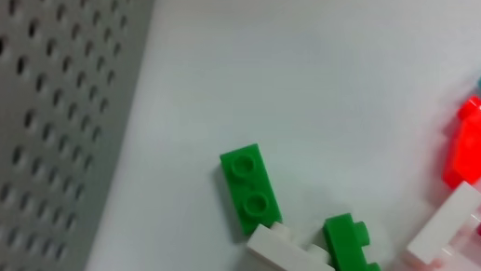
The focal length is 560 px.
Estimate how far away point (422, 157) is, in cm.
22.0
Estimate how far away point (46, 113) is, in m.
0.161
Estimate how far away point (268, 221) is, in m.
0.215
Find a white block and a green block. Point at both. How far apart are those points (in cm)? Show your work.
White block: at (273, 245), depth ≈ 20.7 cm
Green block: at (256, 206), depth ≈ 21.7 cm
Gap in the image plane ≈ 1.6 cm
Depth gap = 21.7 - 20.7 = 1.0 cm
Total distance = sqrt(gap in the image plane^2 + depth gap^2) = sqrt(1.6^2 + 1.0^2) = 1.9 cm
